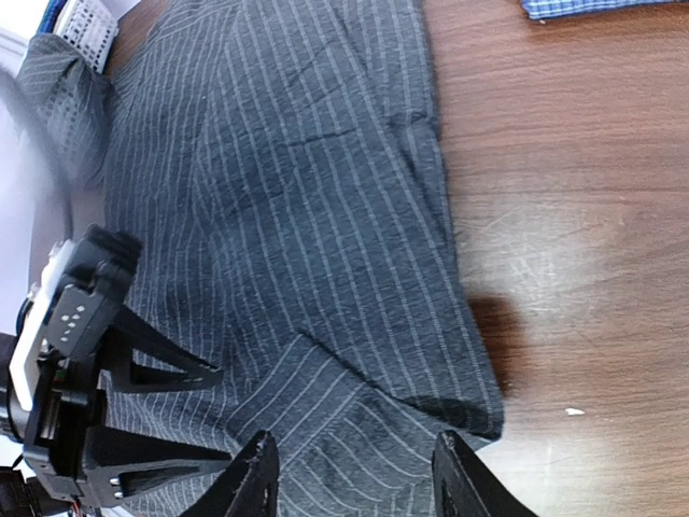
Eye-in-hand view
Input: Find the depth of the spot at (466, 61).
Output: 0.189 m
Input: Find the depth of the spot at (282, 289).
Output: 0.209 m
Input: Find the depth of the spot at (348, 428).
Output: 0.175 m
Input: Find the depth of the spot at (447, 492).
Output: 0.079 m
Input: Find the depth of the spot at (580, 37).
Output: 0.159 m
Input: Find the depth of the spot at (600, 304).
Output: 0.147 m
